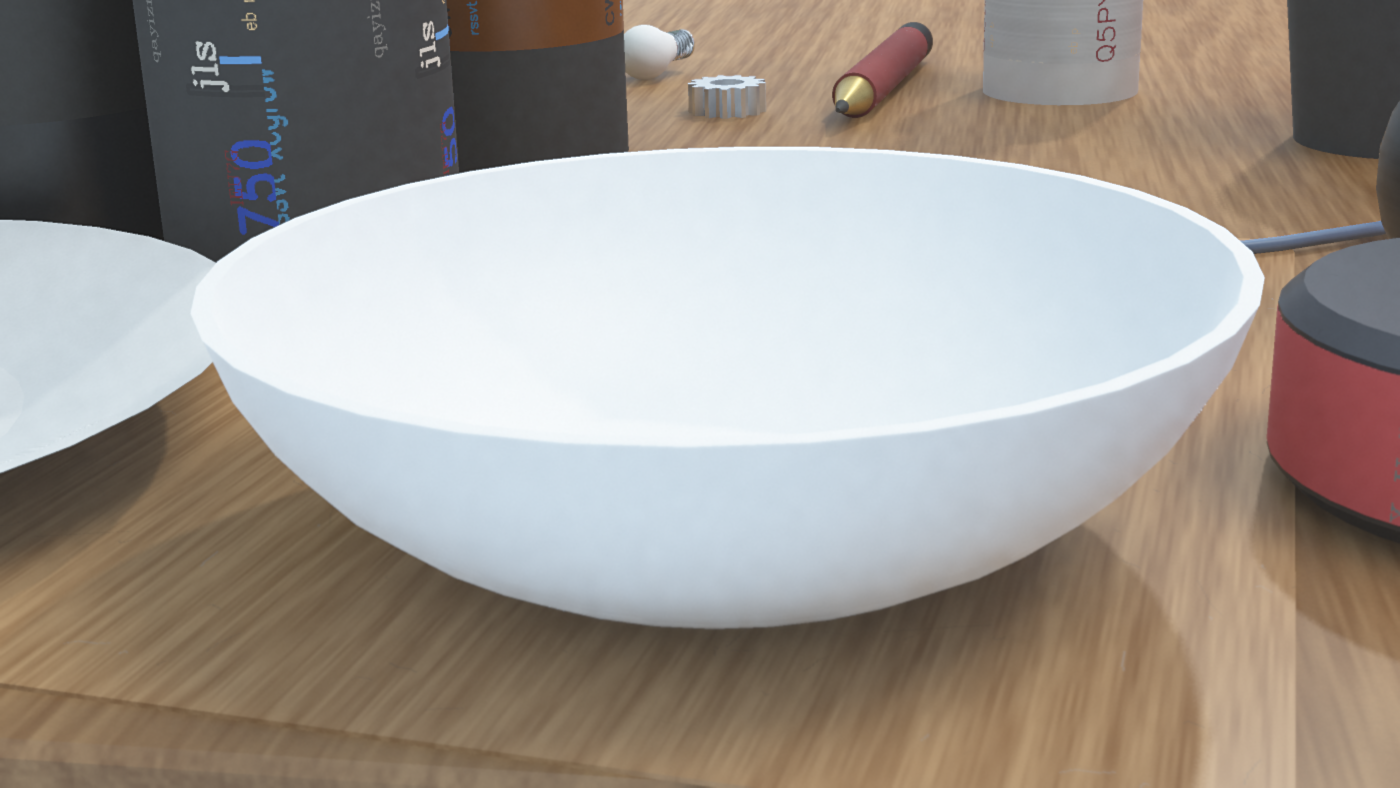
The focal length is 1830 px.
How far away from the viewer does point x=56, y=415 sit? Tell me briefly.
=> Somewhere near 354 millimeters.
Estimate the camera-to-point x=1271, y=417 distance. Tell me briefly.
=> Somewhere near 327 millimeters.
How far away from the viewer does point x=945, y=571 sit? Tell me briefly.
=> It's 250 millimeters away.
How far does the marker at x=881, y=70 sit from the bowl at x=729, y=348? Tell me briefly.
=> Best guess: 320 millimeters.
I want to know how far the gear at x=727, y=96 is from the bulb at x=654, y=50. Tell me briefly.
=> That's roughly 80 millimeters.
